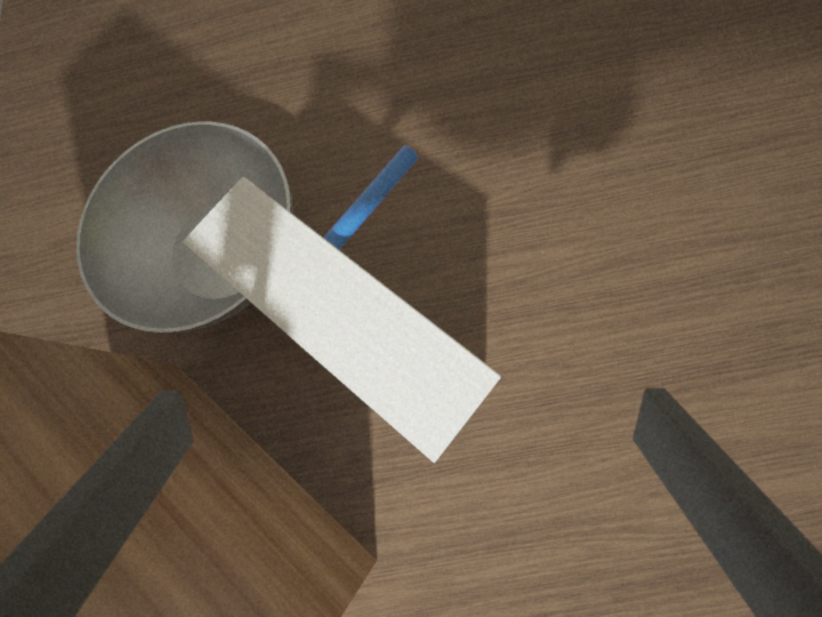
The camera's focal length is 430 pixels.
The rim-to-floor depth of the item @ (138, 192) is 3.8 cm.
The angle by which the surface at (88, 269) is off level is 79 degrees.
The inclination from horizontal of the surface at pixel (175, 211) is 43 degrees.
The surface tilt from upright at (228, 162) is 38 degrees.
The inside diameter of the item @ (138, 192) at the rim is 11.3 cm.
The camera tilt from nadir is 16 degrees.
